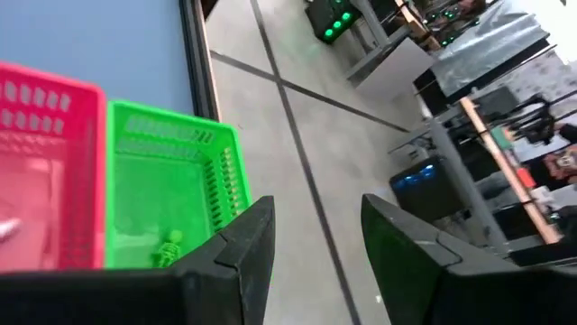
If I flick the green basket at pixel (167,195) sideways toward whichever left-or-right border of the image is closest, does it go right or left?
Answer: Left.
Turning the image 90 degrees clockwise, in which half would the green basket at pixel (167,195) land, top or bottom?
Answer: Top.
